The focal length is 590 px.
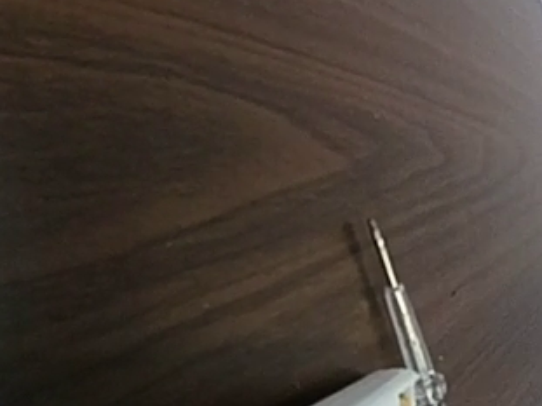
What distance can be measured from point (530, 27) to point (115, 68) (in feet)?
1.511

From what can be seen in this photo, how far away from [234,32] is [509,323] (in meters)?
0.228

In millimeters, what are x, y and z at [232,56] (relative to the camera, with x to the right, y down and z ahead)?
(-9, -35, 138)

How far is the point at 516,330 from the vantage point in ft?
0.978

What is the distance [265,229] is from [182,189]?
0.027m

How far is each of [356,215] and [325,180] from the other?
1.8 cm

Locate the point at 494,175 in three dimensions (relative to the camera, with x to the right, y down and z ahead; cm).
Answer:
(11.8, -1.6, 29.6)

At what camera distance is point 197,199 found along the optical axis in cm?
12.2

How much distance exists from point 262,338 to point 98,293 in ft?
0.150

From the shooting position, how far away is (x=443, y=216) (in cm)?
22.9

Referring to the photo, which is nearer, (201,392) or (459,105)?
(201,392)

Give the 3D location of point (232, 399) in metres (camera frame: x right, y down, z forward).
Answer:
(-0.008, 0.042, 0.121)

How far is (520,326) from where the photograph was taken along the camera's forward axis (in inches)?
12.06

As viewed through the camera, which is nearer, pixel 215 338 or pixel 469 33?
pixel 215 338

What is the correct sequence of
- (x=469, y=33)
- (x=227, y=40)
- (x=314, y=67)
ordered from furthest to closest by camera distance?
(x=469, y=33), (x=314, y=67), (x=227, y=40)

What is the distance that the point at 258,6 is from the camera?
0.149 m

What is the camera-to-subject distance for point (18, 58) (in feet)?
0.302

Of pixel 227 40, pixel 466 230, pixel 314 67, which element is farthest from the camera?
pixel 466 230

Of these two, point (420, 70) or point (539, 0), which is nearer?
point (420, 70)

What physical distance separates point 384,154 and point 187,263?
9.8cm

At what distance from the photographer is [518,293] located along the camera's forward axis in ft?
1.017

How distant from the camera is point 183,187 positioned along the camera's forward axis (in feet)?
0.390

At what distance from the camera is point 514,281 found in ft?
1.001
